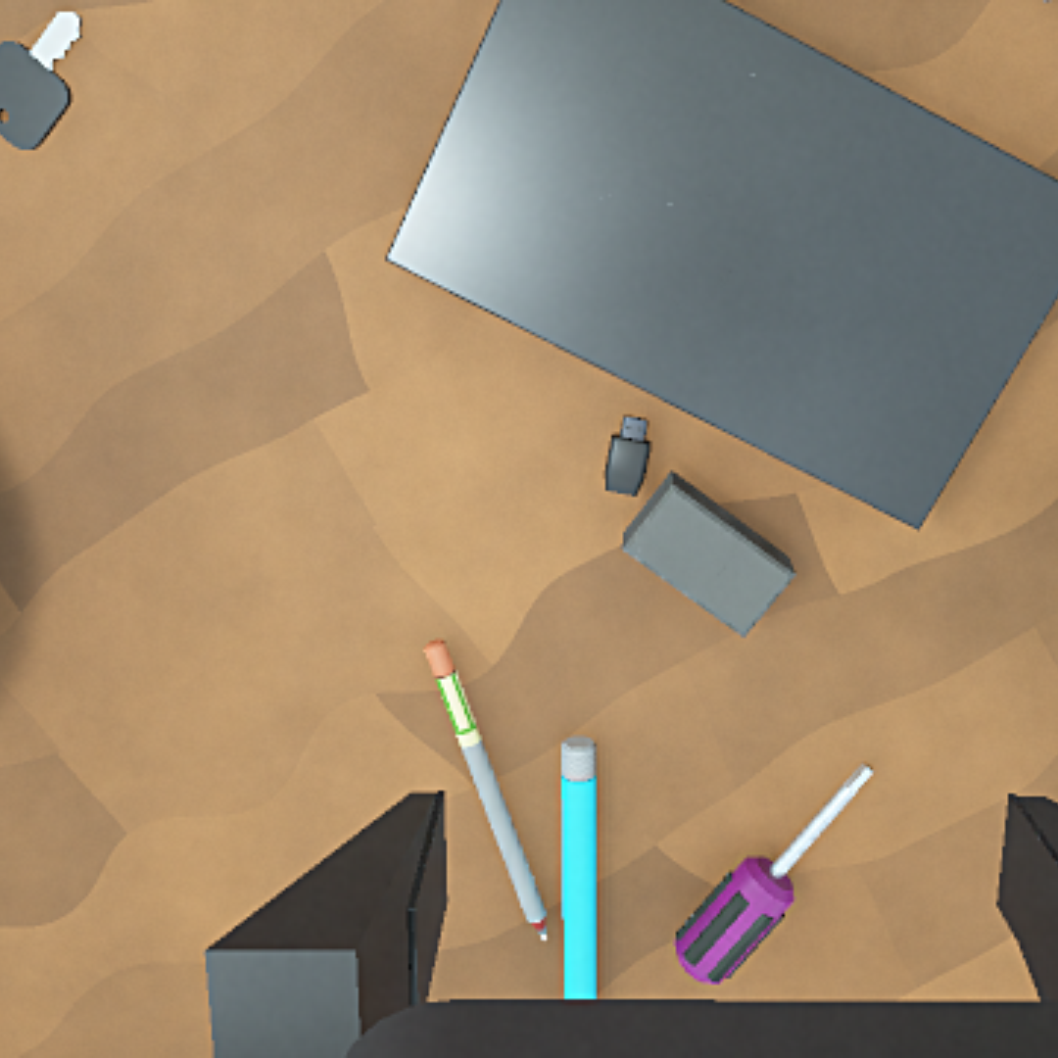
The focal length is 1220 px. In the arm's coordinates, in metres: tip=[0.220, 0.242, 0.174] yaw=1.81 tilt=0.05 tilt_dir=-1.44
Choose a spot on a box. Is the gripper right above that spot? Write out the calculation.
Box: pixel (745, 233)
Where the gripper would land: (677, 418)
Error right in the picture ≈ 0.017 m
Error up in the picture ≈ 0.060 m
Picture right, in the arm's axes = (cos(yaw), sin(yaw)) = (cos(1.81), sin(1.81)) = (-0.237, 0.972)
Picture up, in the arm's axes = (-sin(yaw), cos(yaw)) = (-0.972, -0.237)
Move = error right · picture right + error up · picture up = 0.017 · (-0.237, 0.972) + 0.060 · (-0.972, -0.237) = (-0.062, 0.002) m
New position = tip + move = (0.220, 0.242) + (-0.062, 0.002) = (0.158, 0.244) m
Distance to move = √((-0.062)² + 0.002²) = 0.062 m
Lined up (within 0.02 m)? 0.062 ≥ 0.02, so no
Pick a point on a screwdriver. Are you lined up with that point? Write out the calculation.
Screwdriver: pixel (750, 900)
Where the gripper would land: (677, 418)
Error right in the picture ≈ 0.029 m
Error up in the picture ≈ -0.163 m
Picture right, in the arm's axes = (cos(yaw), sin(yaw)) = (cos(1.81), sin(1.81)) = (-0.237, 0.972)
Picture up, in the arm's axes = (-sin(yaw), cos(yaw)) = (-0.972, -0.237)
Move = error right · picture right + error up · picture up = 0.029 · (-0.237, 0.972) + (-0.163) · (-0.972, -0.237) = (0.152, 0.067) m
New position = tip + move = (0.220, 0.242) + (0.152, 0.067) = (0.372, 0.309) m
Distance to move = √(0.152² + 0.067²) = 0.166 m
Lined up (within 0.02 m)? 0.166 ≥ 0.02, so no
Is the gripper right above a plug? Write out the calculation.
Plug: pixel (627, 456)
Where the gripper would land: (677, 418)
Error right in the picture ≈ -0.016 m
Error up in the picture ≈ -0.011 m
Picture right, in the arm's axes = (cos(yaw), sin(yaw)) = (cos(1.81), sin(1.81)) = (-0.237, 0.972)
Picture up, in the arm's axes = (-sin(yaw), cos(yaw)) = (-0.972, -0.237)
Move = error right · picture right + error up · picture up = -0.016 · (-0.237, 0.972) + (-0.011) · (-0.972, -0.237) = (0.014, -0.013) m
New position = tip + move = (0.220, 0.242) + (0.014, -0.013) = (0.234, 0.229) m
Distance to move = √(0.014² + (-0.013)²) = 0.019 m
Lined up (within 0.02 m)? 0.019 < 0.02, so yes
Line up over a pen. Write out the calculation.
Pen: pixel (486, 783)
Where the gripper would land: (677, 418)
Error right in the picture ≈ -0.063 m
Error up in the picture ≈ -0.129 m
Picture right, in the arm's axes = (cos(yaw), sin(yaw)) = (cos(1.81), sin(1.81)) = (-0.237, 0.972)
Picture up, in the arm's axes = (-sin(yaw), cos(yaw)) = (-0.972, -0.237)
Move = error right · picture right + error up · picture up = -0.063 · (-0.237, 0.972) + (-0.129) · (-0.972, -0.237) = (0.140, -0.031) m
New position = tip + move = (0.220, 0.242) + (0.140, -0.031) = (0.360, 0.211) m
Distance to move = √(0.140² + (-0.031)²) = 0.143 m
Lined up before the move (within 0.02 m)? 0.143 ≥ 0.02, so no
